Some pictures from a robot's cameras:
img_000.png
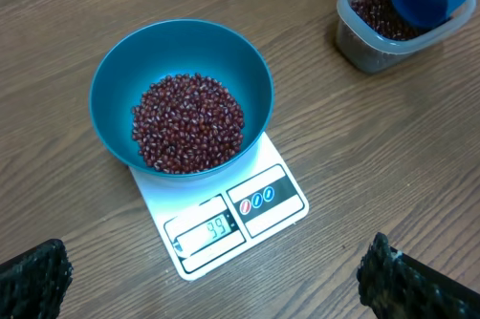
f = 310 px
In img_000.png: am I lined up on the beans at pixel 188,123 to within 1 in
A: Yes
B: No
B

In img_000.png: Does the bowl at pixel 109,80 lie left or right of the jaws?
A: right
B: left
B

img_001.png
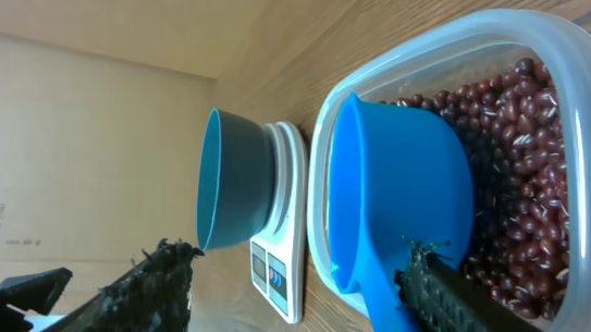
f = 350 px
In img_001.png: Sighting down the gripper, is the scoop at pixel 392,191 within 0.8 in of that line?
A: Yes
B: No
B

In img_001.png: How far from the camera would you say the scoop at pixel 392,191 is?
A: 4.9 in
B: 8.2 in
A

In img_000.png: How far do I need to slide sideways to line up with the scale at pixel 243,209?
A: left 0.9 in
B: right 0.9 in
B

